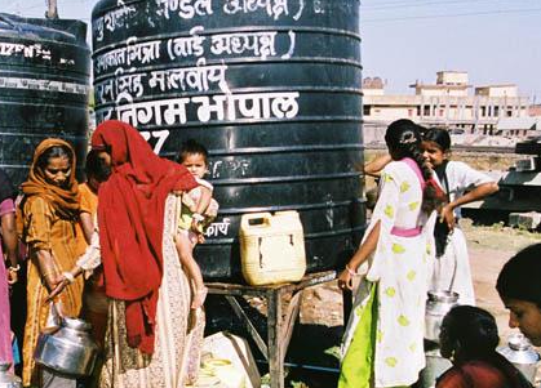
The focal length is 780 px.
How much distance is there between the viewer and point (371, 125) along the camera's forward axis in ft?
98.0

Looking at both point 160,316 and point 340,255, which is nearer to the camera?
point 160,316

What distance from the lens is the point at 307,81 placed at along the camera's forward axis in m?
5.01

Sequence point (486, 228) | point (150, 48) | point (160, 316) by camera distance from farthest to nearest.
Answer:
point (486, 228) > point (150, 48) > point (160, 316)

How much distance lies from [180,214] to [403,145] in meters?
1.39

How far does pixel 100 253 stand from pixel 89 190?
2.38 feet

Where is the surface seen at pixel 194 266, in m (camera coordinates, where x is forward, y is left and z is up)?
(4.39, 0.43, -0.41)

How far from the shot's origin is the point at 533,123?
14998 mm

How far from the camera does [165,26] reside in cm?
492

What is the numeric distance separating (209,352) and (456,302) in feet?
5.43

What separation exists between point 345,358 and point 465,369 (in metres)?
1.43

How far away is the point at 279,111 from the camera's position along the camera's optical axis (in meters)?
4.92

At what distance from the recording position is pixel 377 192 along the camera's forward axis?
5.16 metres

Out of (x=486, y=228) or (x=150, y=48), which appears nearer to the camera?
(x=150, y=48)

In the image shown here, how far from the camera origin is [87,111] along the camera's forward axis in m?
6.43

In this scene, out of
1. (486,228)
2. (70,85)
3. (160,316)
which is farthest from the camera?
(486,228)

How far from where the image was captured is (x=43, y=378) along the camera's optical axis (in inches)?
179

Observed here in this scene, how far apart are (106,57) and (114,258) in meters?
1.70

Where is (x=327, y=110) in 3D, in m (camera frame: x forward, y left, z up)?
(5.11, -0.34, 0.51)

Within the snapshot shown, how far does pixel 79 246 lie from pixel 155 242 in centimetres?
81

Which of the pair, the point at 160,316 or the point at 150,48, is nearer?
the point at 160,316

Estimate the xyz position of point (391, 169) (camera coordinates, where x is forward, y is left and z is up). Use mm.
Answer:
(4748, -695, 131)

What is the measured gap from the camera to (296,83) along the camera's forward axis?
4962 millimetres
